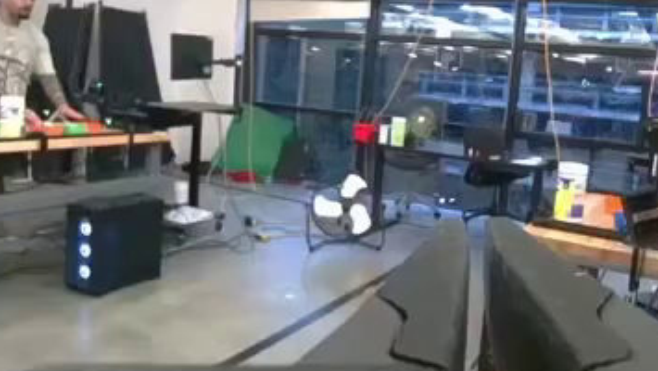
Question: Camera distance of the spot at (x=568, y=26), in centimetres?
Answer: The depth is 466.2 cm.

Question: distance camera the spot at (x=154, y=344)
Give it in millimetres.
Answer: About 2998 mm from the camera.

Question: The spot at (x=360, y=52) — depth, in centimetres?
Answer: The spot at (x=360, y=52) sits about 547.2 cm away.

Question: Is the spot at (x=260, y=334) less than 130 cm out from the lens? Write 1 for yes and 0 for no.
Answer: 0

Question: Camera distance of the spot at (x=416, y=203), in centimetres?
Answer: Maybe 493.8 cm.

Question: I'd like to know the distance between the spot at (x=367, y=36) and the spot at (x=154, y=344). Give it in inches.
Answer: Somewhere around 134.3 in.

